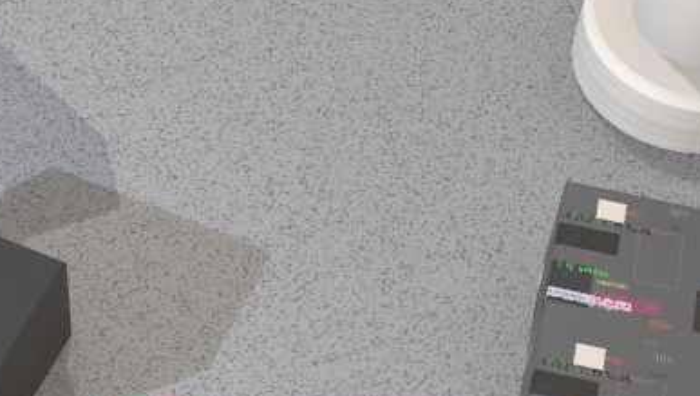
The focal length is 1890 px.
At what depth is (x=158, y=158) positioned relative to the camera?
0.78m

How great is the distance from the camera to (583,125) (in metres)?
0.81

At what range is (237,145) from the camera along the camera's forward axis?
787mm

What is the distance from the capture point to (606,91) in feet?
2.61

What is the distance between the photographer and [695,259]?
0.70 meters

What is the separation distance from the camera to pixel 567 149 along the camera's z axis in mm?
800

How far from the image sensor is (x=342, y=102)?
806mm

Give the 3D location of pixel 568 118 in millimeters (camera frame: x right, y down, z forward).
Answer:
(94, -34, 811)

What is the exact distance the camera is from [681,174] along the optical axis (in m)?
0.80

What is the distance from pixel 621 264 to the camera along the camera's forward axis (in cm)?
69.6
